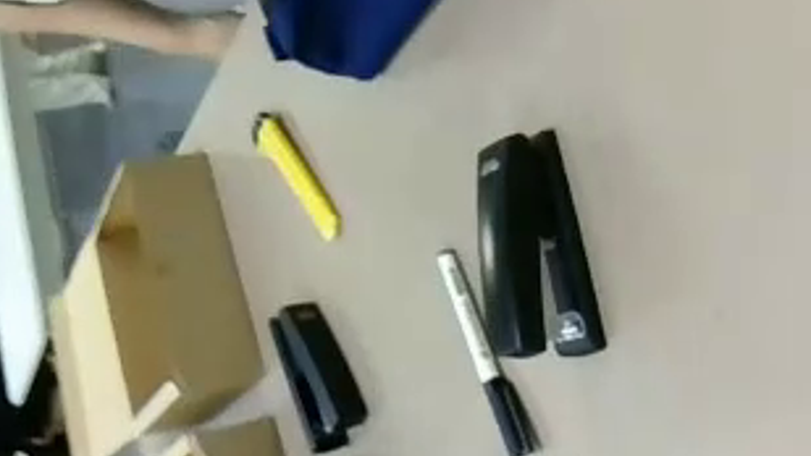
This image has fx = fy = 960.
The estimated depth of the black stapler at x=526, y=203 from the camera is 19.1 in.
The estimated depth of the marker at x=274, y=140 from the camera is 30.8 in.
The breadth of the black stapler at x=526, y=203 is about 2.1 in.
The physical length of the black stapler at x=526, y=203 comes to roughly 4.0 in.
